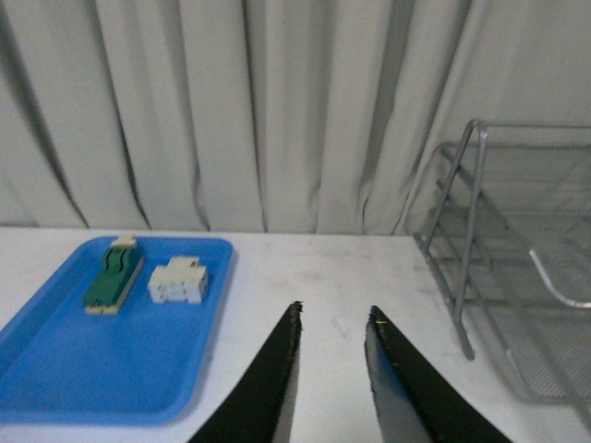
Locate a green-and-cream block and estimate the distance from the camera (centimetres).
Answer: (x=112, y=276), 54 centimetres
What's the range from the camera to the surface at (x=224, y=17)? Answer in centimetres.
Answer: 46
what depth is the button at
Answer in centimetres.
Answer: not in this picture
Estimate the distance that separates the surface at (x=382, y=343) and the surface at (x=168, y=353). Answer in centimetres.
Answer: 44
